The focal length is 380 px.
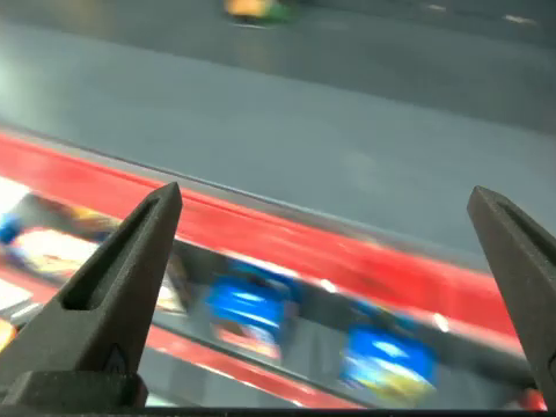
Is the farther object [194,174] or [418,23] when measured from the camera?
[418,23]

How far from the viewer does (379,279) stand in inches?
10.35

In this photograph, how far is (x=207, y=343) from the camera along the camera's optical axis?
1.958ft

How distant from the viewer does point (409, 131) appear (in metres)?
0.32

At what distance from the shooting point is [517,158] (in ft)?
1.00

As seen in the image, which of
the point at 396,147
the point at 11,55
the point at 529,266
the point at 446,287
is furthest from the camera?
the point at 11,55

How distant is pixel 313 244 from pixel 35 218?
668mm

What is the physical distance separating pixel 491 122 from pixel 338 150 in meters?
0.15

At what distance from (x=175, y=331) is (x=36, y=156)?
0.38 meters

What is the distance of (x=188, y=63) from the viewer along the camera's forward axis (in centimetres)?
38.1

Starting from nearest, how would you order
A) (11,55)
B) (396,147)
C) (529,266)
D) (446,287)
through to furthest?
(529,266) → (446,287) → (396,147) → (11,55)

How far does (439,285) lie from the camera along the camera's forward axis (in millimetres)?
250

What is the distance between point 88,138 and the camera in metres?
0.31

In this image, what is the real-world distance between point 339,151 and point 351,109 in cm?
5.6

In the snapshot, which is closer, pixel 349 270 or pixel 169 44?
pixel 349 270

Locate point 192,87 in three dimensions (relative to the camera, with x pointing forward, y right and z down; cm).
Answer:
(35.6, -7.8, -11.2)

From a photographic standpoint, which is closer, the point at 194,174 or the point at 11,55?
the point at 194,174

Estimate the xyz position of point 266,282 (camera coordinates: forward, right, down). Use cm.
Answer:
(52.1, -1.5, 10.1)

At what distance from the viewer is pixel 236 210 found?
278mm

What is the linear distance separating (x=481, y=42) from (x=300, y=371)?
0.50m

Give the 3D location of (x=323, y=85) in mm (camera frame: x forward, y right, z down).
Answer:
(360, 44, -118)

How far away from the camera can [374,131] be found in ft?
1.05

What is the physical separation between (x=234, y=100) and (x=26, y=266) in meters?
0.58
